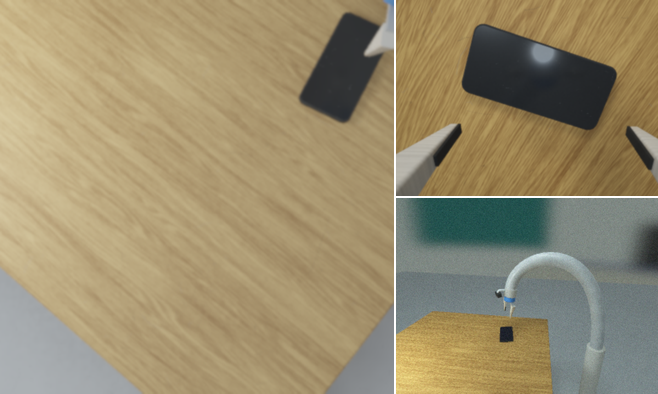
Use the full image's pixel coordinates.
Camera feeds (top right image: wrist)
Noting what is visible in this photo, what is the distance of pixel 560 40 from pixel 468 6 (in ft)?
0.332

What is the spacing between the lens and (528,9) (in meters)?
0.218

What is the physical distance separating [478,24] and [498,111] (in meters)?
0.098

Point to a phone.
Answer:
(537,77)

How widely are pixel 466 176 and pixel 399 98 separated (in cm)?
12.3

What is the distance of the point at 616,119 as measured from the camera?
9.41 inches

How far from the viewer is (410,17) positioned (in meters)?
0.230

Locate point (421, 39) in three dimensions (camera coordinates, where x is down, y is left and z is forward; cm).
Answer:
(-6.4, 11.2, 23.5)

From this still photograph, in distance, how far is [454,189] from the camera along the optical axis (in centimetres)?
28.0

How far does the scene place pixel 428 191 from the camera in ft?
0.930

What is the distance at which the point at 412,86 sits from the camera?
0.249 metres

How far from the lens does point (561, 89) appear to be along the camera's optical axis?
22.7 centimetres

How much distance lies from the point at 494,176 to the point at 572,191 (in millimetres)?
101

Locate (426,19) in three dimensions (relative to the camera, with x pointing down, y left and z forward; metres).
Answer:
(-0.083, 0.105, 0.229)

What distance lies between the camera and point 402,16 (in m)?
0.230
